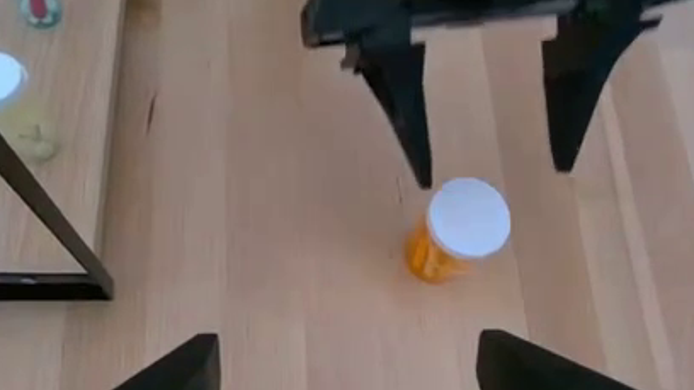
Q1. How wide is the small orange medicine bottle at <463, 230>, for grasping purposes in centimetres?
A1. ~3.9 centimetres

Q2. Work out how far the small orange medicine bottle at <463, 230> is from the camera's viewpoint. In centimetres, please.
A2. ~29.3 centimetres

